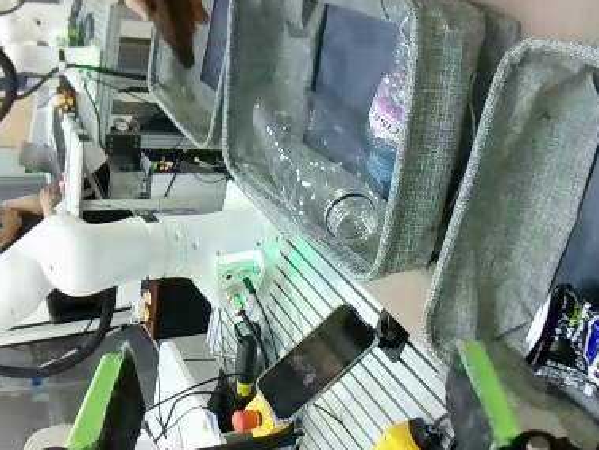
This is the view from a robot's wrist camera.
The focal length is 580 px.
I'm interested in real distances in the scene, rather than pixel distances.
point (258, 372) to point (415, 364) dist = 441 mm
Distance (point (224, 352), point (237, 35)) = 780 mm
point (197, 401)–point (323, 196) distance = 729 mm
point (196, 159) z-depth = 2581 mm
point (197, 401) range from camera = 1152 mm
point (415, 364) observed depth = 723 mm
